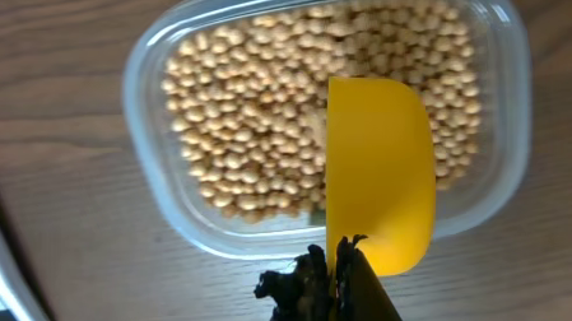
The camera sees the surface at (199, 140) at a depth of 0.191 m.
The picture puts the surface at (143, 161) at a depth of 0.181 m.
The distance from the surface at (488, 42) to the surface at (340, 215) is 0.102 m.
Along the camera's viewing axis, the surface at (18, 111) is 0.259 m out.
